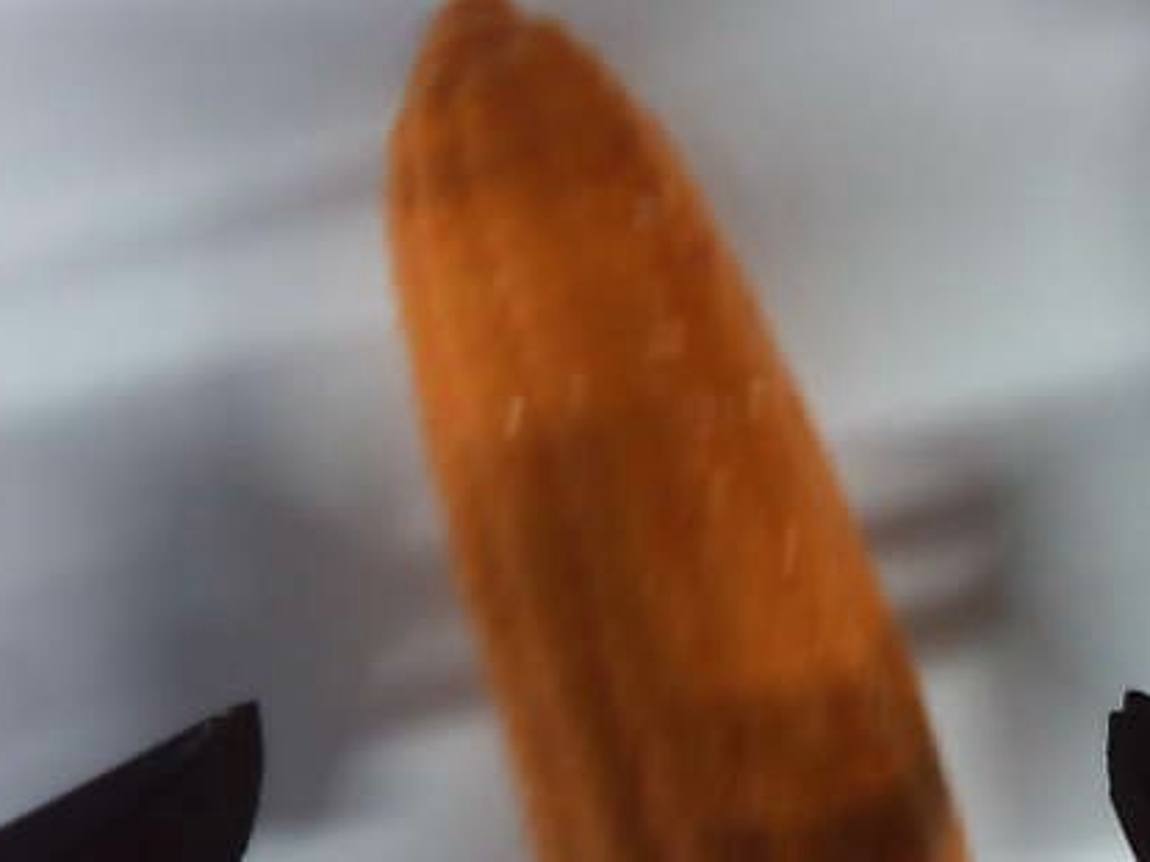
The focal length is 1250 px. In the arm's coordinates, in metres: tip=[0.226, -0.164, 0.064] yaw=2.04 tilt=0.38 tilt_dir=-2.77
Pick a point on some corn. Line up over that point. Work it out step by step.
Corn: pixel (674, 652)
Going straight down, the gripper lands at: (690, 741)
Gap right in the picture ≈ -0.002 m
Gap up in the picture ≈ 0.010 m
Picture right, in the arm's axes = (cos(yaw), sin(yaw)) = (cos(2.04), sin(2.04)) = (-0.452, 0.892)
Picture up, in the arm's axes = (-sin(yaw), cos(yaw)) = (-0.892, -0.452)
Move = gap right × picture right + gap up × picture up = -0.002 × (-0.452, 0.892) + 0.010 × (-0.892, -0.452) = (-0.008, -0.006) m
New position = tip + move = (0.226, -0.164) + (-0.008, -0.006) = (0.218, -0.170) m
Distance to move = √((-0.008)² + (-0.006)²) = 0.010 m
Lined up to begin with (within 0.02 m)? 0.010 < 0.02, so yes
